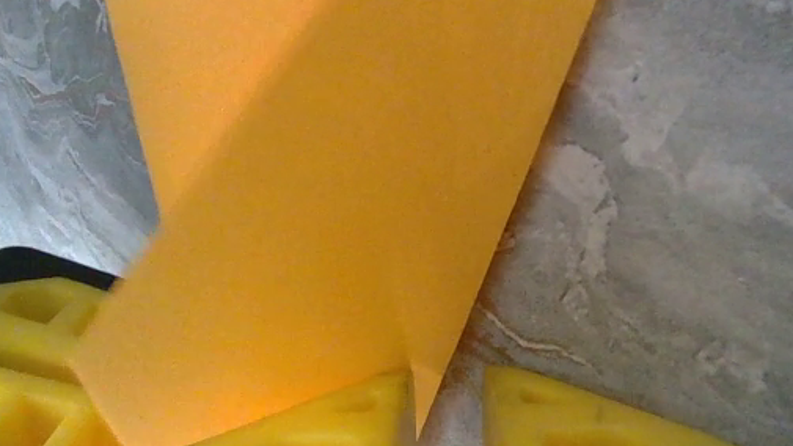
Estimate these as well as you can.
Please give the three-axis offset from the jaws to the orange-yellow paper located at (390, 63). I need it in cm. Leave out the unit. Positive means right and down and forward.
[-0.8, -4.8, 1.3]
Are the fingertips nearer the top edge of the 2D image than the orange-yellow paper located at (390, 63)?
no
